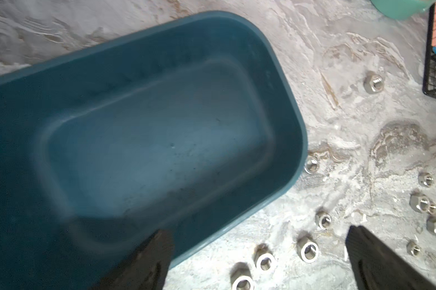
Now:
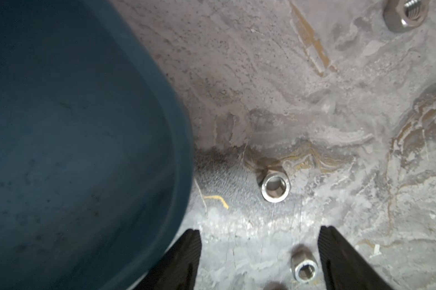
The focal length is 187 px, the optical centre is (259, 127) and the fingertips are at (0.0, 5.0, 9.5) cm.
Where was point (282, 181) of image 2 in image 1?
[315, 162]
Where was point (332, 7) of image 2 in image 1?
[340, 78]
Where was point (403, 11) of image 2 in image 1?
[373, 84]
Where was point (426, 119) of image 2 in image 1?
[387, 140]
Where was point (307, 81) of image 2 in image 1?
[327, 112]
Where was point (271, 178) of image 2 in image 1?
[310, 161]
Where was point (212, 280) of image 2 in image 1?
[269, 223]
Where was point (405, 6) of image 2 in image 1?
[373, 82]
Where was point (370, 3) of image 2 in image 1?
[357, 78]
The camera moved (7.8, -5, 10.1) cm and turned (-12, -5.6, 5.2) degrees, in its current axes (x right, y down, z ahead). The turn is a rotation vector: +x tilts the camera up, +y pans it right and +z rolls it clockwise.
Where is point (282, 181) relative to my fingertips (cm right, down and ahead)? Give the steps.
Same point in image 1: (315, 162)
Lens distortion: small
With the camera's turn undone = (315, 162) rotated by (12, 5.6, -5.2) degrees = (336, 117)
Parallax in y = 117 - 181 = -64 px
Pixels from centre = 117 - 127 = -10 px
Depth = (focal length * move down - pixels from centre * move ahead) / parallax = (187 * (-5) - (-10) * 10.1) / (-64) = (-935 - (-101)) / (-64) = -834 / (-64) = 13.0 cm
Right of the camera ≈ 1.6 cm
Down from the camera ≈ 3.5 cm
Offset = (right, down, depth) - fingertips = (1.6, 3.5, 13.0) - (0.0, 5.0, 9.5) = (1.6, -1.5, 3.5) cm
If I closed now, would that point be between the fingertips? no
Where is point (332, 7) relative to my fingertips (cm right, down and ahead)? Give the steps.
Same point in image 1: (340, 78)
Lens distortion: small
With the camera's turn undone = (340, 78) rotated by (12, 5.6, -5.2) degrees = (364, 20)
Parallax in x = 364 - 332 = 32 px
Pixels from centre = 364 - 259 = 105 px
Depth = (focal length * move right - pixels from centre * move ahead) / parallax = (187 * 7.8 - 105 * 10.1) / 32 = (1458.6 - 1060.5) / 32 = 398.1 / 32 = 12.4 cm
Right of the camera ≈ 4.9 cm
Down from the camera ≈ -7.4 cm
Offset = (right, down, depth) - fingertips = (4.9, -7.4, 12.4) - (0.0, 5.0, 9.5) = (4.9, -12.4, 2.9) cm
If I closed now, would that point be between the fingertips? no
